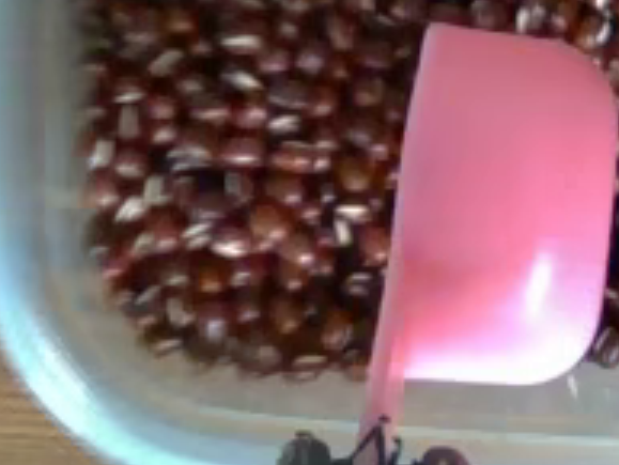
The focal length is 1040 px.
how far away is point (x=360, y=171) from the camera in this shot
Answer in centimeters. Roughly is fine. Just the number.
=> 18
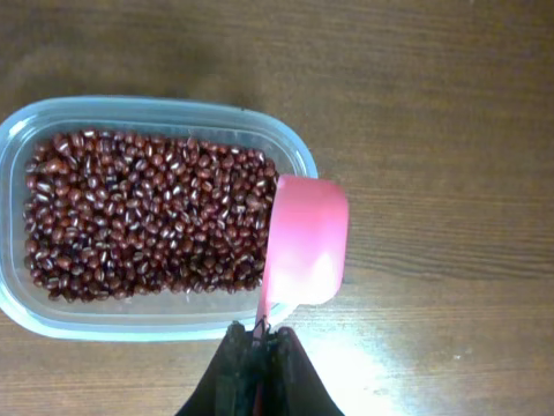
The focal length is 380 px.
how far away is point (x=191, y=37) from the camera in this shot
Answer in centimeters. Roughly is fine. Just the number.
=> 25
